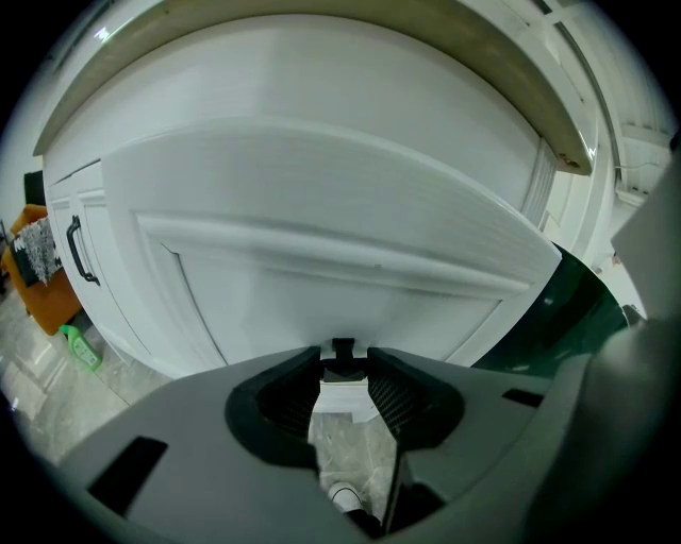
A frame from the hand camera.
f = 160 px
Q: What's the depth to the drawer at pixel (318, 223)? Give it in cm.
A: Roughly 5.9 cm.
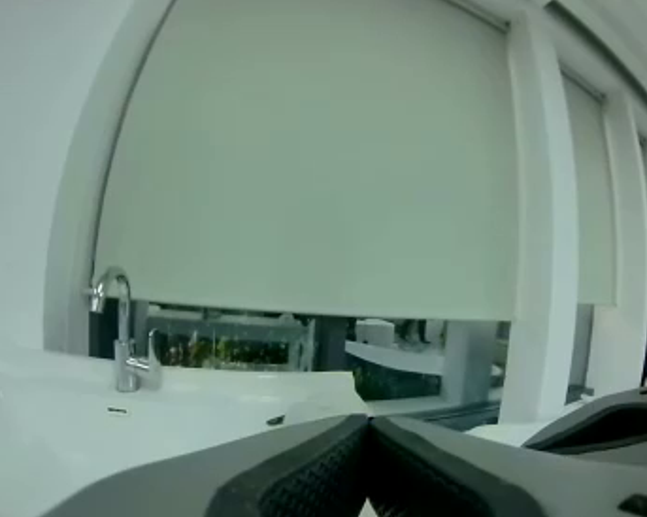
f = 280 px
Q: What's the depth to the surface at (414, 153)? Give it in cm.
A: Roughly 94.1 cm.
